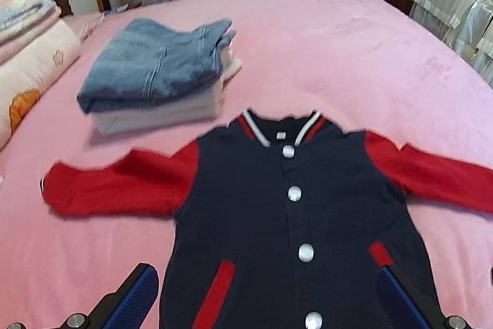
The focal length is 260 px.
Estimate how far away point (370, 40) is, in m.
0.643
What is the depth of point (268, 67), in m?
0.536
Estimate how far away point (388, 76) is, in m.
0.508
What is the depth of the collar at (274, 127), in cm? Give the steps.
True span: about 12.1 cm
Opposite edges: (241, 127), (320, 129)
Span in the image = sqrt((320 - 241)^2 + (129 - 127)^2) = 79 px
Depth = focal length * true span / span in the image = 260 * 12.1 / 79 = 39.8 cm
